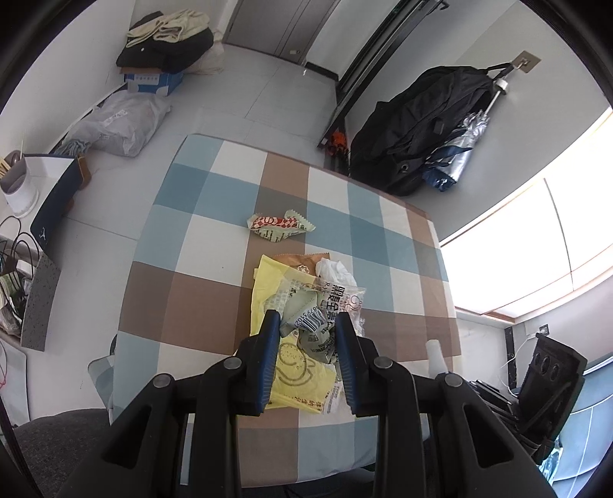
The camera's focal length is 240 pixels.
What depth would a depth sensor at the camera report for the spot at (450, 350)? About 0.296 m.
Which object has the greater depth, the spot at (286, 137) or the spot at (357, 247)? The spot at (286, 137).
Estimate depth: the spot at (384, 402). About 0.064 m.
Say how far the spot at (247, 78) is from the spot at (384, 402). About 1.766 m.
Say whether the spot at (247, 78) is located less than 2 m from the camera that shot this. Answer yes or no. Yes.
